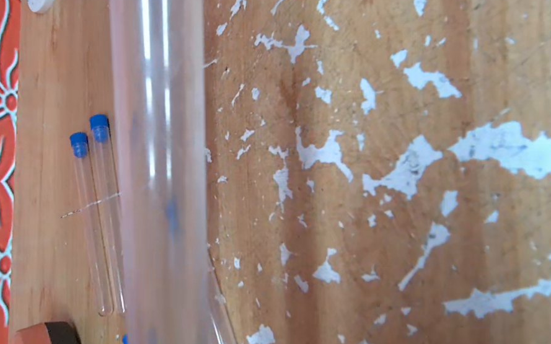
* **camera range to the spot at pixel <233, 141> (centimeters):** 23.6
* **the spot at pixel <359, 200> distance from viewpoint (centimeters):** 18.7
* **the spot at pixel <251, 105> depth from viewpoint (centimeters):** 22.8
* **the spot at pixel <273, 246> distance from lens (centimeters):** 21.6
* **greater camera distance (the spot at pixel <436, 310>, the spot at pixel <15, 152>):** spot at pixel <15, 152>
* **camera-to-spot at pixel <463, 53> distance (centimeters):** 16.3
